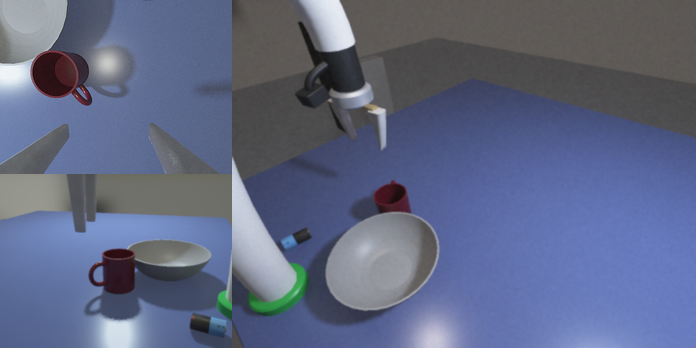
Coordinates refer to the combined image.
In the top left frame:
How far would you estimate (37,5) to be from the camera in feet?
0.811

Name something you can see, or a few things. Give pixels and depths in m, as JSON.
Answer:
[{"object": "bowl", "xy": [29, 28], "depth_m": 0.255}, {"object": "mug", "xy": [61, 75], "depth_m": 0.272}]

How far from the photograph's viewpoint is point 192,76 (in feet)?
0.903

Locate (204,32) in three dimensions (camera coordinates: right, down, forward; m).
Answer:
(0.166, -0.102, 0.258)

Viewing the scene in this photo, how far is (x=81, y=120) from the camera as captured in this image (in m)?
0.295

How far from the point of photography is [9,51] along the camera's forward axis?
0.797 feet

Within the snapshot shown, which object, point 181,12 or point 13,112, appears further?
point 13,112

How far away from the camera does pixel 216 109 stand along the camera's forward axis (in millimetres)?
289

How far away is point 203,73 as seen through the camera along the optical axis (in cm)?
27.4

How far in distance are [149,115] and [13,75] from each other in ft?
0.952

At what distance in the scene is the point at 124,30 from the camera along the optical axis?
0.259 m

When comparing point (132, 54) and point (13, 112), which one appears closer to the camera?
point (132, 54)

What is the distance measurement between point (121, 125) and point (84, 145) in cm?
9.5

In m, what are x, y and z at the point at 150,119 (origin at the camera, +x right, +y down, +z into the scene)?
(0.073, 0.069, 0.294)

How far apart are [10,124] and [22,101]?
0.063 m

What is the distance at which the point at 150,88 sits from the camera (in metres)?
0.281

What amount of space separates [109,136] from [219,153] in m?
0.251

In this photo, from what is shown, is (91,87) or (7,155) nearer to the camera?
(91,87)
